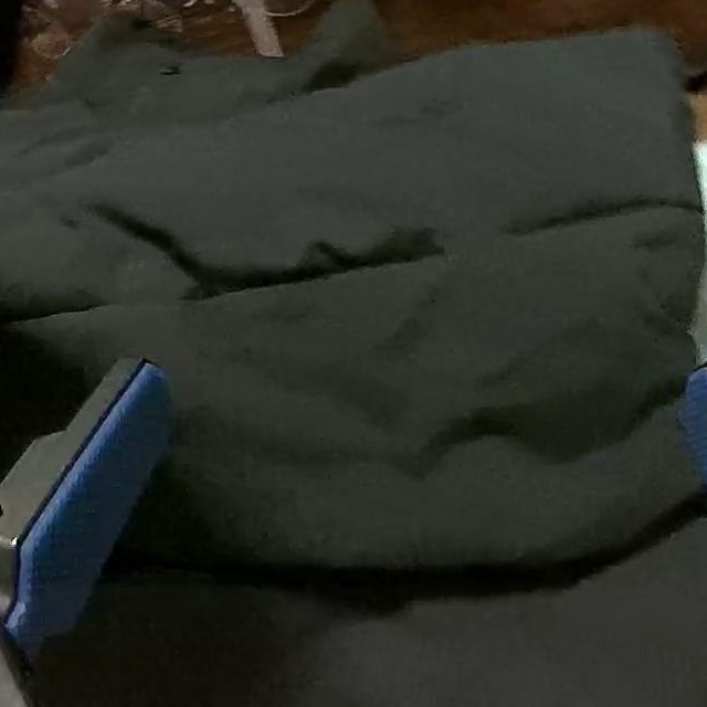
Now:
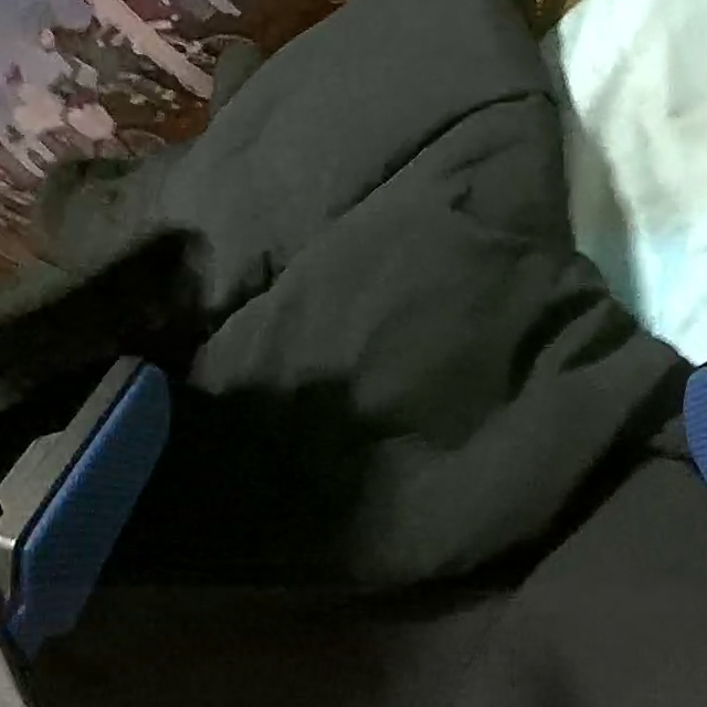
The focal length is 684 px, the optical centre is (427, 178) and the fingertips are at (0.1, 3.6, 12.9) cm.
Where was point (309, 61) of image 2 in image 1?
[481, 79]
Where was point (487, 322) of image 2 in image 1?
[630, 370]
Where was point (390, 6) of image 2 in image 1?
[574, 67]
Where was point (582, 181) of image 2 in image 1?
[702, 290]
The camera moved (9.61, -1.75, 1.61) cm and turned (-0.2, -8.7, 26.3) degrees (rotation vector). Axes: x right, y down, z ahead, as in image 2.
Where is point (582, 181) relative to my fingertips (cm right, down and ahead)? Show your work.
In image 1: (702, 290)
Lens distortion: too large to triangulate
Estimated depth ≈ 21.0 cm
Right of the camera = (x − centre x) × depth / focal length = (582 − 427) × 21.0 / 684 = 4.8 cm
Down from the camera = (y − centre y) × depth / focal length = (181 − 178) × 21.0 / 684 = 0.1 cm
From the fingertips = (right, down, depth) − fingertips = (4.8, 0.1, 21.0) − (0.1, 3.6, 12.9) = (4.7, -3.5, 8.1) cm
Between the fingers? no
